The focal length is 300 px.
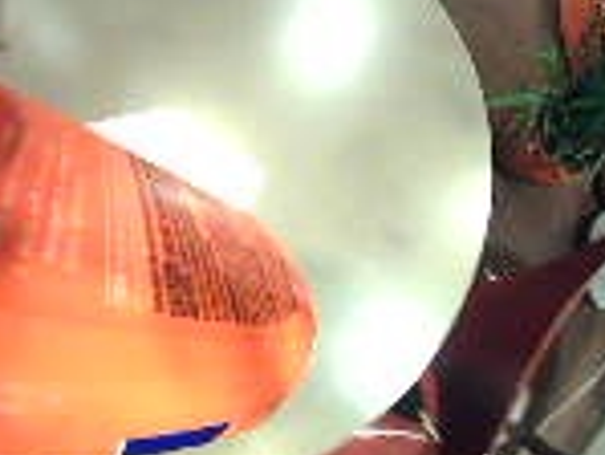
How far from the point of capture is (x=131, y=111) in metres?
0.310

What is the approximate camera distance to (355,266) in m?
0.320

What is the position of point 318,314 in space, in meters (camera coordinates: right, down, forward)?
(0.017, 0.091, 0.311)

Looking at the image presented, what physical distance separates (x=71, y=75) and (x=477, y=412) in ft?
2.476

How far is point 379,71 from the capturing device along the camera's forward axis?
1.133 feet

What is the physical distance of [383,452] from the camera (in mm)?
638

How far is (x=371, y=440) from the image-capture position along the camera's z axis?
0.638m

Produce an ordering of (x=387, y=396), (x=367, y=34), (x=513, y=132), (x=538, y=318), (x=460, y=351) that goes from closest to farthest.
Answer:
1. (x=387, y=396)
2. (x=367, y=34)
3. (x=538, y=318)
4. (x=460, y=351)
5. (x=513, y=132)

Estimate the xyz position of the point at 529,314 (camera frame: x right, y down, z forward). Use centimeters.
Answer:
(38.6, 14.5, 43.0)

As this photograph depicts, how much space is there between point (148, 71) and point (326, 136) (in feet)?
0.751

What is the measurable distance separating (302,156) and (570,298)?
45.7 centimetres

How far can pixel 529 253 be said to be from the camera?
1248mm

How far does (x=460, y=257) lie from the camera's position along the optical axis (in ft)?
1.094

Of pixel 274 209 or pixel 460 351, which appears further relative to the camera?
pixel 460 351

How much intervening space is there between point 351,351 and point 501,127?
4.653 ft

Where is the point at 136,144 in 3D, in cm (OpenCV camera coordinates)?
(-18.3, -9.3, 30.4)

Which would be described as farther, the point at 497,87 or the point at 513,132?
the point at 497,87

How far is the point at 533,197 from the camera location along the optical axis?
1.285 m

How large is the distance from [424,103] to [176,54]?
1.008 ft

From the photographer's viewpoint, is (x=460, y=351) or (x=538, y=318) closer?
(x=538, y=318)

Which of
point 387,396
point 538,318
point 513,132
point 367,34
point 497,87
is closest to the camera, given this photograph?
point 387,396

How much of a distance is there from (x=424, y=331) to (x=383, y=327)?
0.165ft

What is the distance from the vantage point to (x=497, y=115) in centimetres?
129.0
